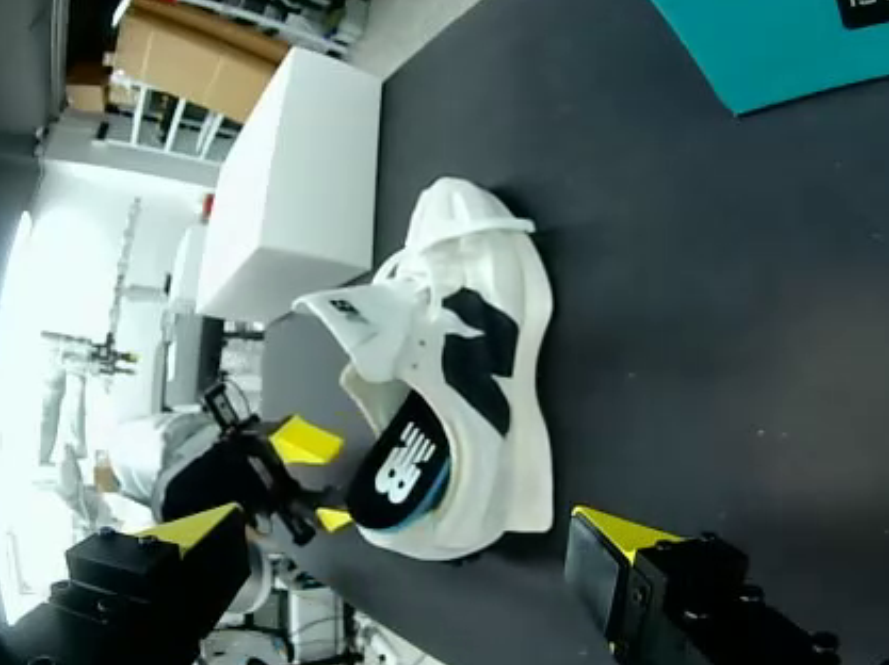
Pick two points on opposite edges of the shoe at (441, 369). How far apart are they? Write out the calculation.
True size: about 21.4 cm
Opposite edges: (407, 241), (488, 544)
Size in pixels = sqrt((488 - 407)^2 + (544 - 241)^2) = 314 px
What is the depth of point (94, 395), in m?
3.442
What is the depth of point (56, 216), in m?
3.469
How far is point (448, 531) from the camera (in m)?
0.254
